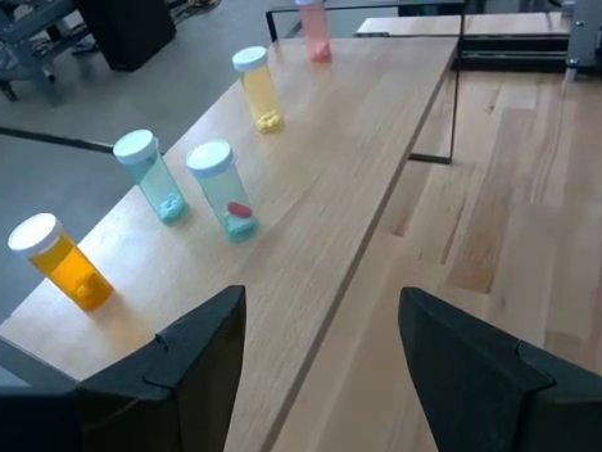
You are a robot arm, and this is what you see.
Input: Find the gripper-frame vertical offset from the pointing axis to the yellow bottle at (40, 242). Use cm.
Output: down by 2.1
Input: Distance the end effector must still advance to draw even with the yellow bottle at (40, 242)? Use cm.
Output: 10.2
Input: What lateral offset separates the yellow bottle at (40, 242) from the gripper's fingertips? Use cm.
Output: left by 14.1
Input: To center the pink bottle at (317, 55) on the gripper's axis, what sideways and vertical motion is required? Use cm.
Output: right by 1.3, up by 8.1
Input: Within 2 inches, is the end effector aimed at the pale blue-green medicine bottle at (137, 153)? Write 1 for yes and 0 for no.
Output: 0
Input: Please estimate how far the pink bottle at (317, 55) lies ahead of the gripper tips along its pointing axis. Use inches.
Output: 13.6
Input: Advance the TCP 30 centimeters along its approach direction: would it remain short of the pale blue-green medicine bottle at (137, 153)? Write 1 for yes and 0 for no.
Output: 0
